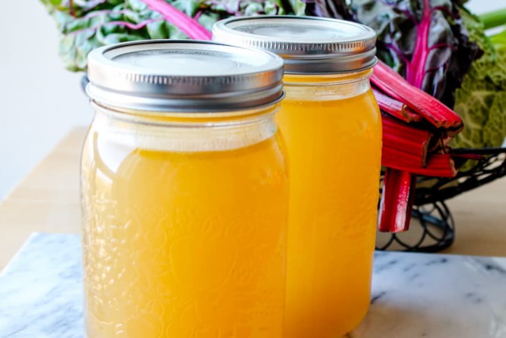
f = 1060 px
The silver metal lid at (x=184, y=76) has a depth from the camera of 0.482 metres.
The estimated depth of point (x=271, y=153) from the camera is 0.523 metres.
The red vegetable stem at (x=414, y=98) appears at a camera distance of 0.651 metres.
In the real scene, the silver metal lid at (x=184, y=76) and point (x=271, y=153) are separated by 0.067 metres, point to point.
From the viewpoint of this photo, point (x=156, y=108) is 0.486 metres away.
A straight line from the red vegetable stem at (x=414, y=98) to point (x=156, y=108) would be 0.219 metres long.
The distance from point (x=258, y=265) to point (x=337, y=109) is 0.102 metres.
